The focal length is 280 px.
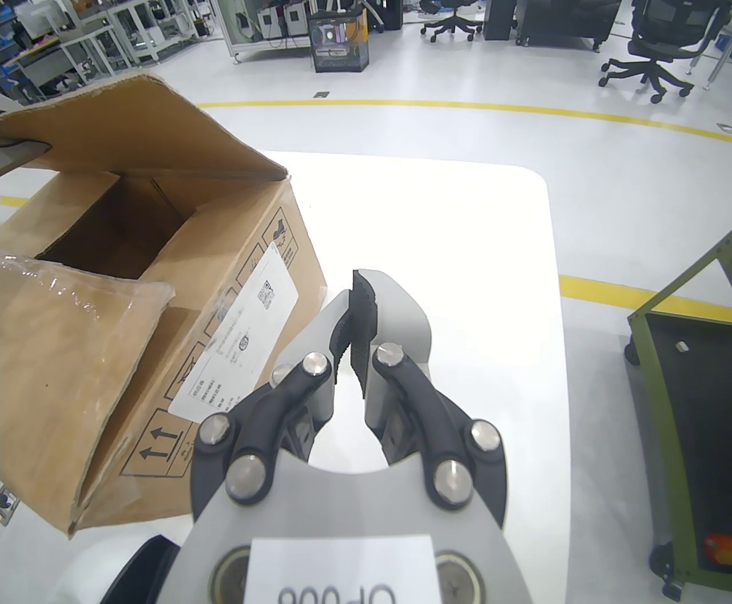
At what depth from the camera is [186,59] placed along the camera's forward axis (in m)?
3.31

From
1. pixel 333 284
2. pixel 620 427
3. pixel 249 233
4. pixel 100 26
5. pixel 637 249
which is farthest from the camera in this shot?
pixel 100 26

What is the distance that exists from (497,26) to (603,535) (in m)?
3.84

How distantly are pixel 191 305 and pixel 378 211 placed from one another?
322 mm

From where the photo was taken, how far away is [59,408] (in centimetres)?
13.3

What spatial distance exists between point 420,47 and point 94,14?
4.24 meters

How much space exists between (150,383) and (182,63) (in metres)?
4.69

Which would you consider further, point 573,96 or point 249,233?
point 573,96

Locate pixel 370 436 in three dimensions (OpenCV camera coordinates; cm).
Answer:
(1.4, 13.9, 26.0)

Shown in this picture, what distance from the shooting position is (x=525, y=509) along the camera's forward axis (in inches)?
8.33

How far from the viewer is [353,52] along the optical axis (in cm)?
227.6

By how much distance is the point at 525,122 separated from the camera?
1.65 m

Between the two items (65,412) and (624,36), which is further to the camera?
(624,36)

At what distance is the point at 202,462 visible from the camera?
0.07 metres

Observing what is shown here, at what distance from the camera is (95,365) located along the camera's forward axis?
142 millimetres

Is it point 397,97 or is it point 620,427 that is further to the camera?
point 397,97

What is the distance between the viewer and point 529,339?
0.29 metres

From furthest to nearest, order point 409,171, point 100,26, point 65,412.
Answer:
point 100,26 → point 409,171 → point 65,412

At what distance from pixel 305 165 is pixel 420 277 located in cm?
33.6

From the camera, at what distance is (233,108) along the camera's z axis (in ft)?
7.26

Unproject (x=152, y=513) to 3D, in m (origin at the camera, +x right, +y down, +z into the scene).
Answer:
(-0.122, 0.135, 0.154)

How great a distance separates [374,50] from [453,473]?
11.798 feet

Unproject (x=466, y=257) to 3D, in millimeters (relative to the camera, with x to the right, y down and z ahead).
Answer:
(146, -43, 360)
